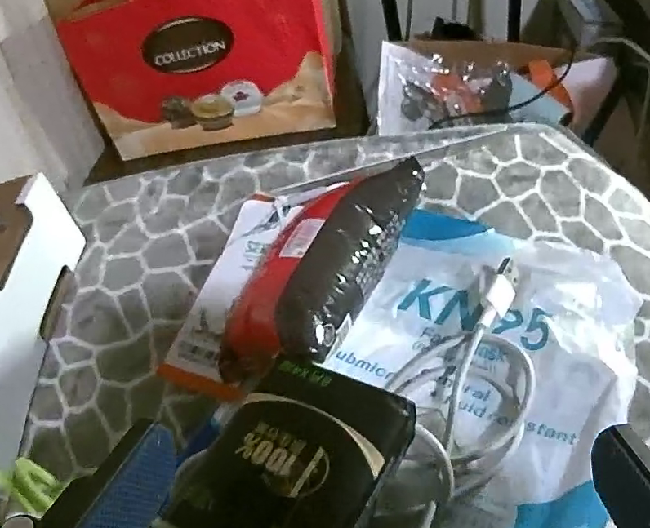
What's the range from the camera to the surface at (343, 257)? Report lengths in millimetres. Just the number. -> 200
Is it the case that the surface at (6, 209) is closer to the camera than the surface at (287, 4)? (yes/no) -> Yes
What's the distance from my viewpoint to the surface at (514, 31)? Report lengths in millimetres. Just the number. -> 832
Going by depth from the camera, is the surface at (218, 29) the nearer one relative to the surface at (22, 277)? (yes/no) -> No
